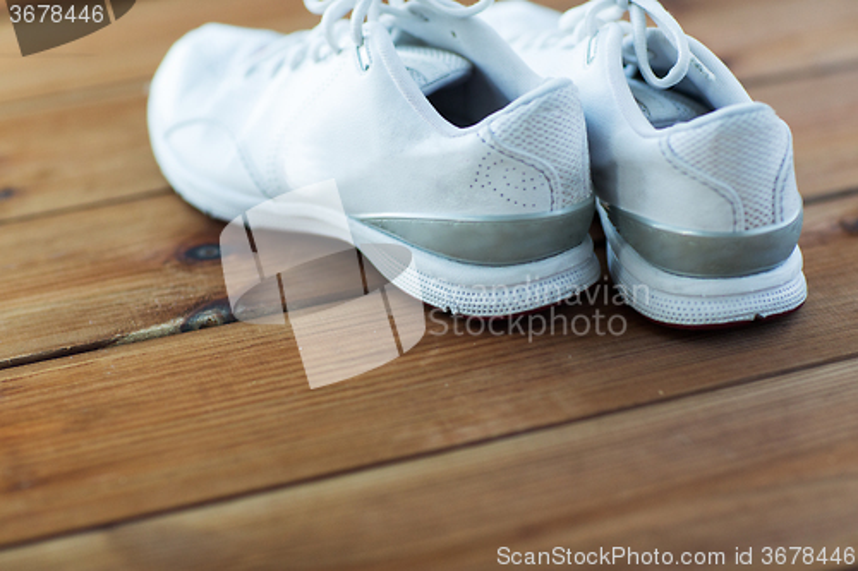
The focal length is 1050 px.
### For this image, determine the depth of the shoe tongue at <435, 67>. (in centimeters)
53.7 cm

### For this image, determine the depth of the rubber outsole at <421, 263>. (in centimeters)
52.0 cm

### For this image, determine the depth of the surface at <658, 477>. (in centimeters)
43.7 cm

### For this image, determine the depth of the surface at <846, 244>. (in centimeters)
55.6 cm

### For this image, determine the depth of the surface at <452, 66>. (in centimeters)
54.1 cm

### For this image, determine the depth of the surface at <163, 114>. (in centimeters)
63.8 cm

